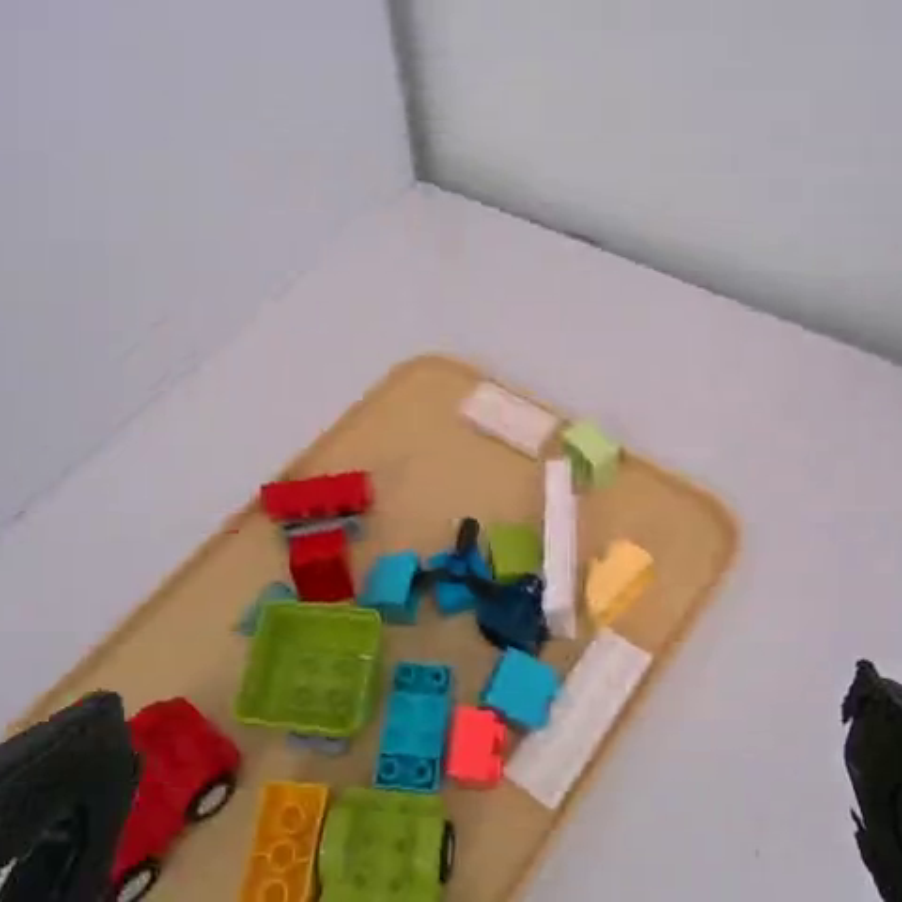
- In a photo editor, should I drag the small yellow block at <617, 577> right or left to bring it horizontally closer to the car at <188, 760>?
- left
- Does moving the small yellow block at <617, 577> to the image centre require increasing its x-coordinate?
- no
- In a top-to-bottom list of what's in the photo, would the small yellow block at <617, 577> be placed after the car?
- no
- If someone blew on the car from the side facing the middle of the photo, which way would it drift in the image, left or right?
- left
